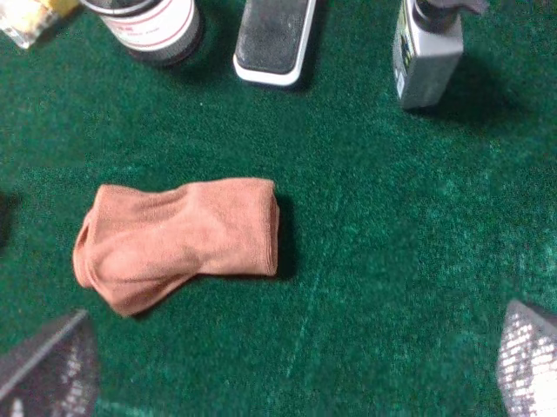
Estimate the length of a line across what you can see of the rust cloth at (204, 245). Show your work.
True span ~ 17.9 cm
Opposite edges: (73, 253), (278, 242)
Span in the image = sqrt((278 - 73)**2 + (253 - 242)**2) = 205 px
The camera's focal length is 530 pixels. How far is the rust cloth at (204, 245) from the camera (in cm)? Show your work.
Depth = focal length * true span / span in the image = 530 * 17.9 / 205 = 46.3 cm
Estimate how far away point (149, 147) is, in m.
0.498
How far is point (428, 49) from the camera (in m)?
0.382
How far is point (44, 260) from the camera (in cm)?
48.6
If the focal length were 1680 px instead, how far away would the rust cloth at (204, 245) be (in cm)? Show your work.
Depth = focal length * true span / span in the image = 1680 * 17.9 / 205 = 146.7 cm
